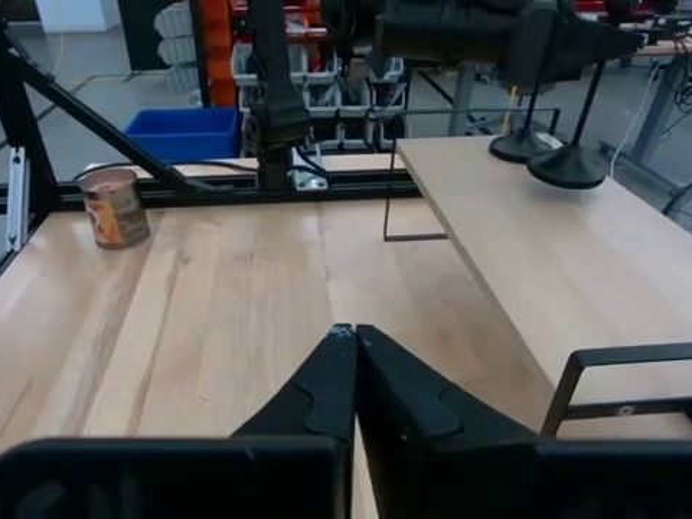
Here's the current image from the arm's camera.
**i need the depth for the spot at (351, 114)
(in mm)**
2364 mm

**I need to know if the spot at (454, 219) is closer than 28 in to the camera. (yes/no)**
Yes

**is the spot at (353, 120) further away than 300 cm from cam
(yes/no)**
No

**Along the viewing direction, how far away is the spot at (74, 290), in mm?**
547 mm

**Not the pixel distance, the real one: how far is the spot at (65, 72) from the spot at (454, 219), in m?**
5.062 m

